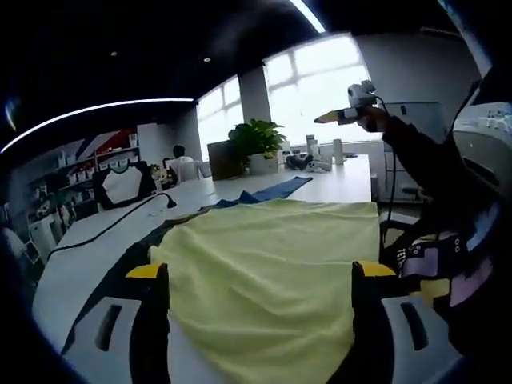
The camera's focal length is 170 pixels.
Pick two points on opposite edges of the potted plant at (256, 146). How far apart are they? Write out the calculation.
Real size ~ 31.0 cm
Edge pixels: (233, 146), (280, 146)
Size in pixels = 280 - 233 = 47 px
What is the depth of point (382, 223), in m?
0.367
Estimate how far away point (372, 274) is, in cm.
7.4
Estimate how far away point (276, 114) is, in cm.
271.1
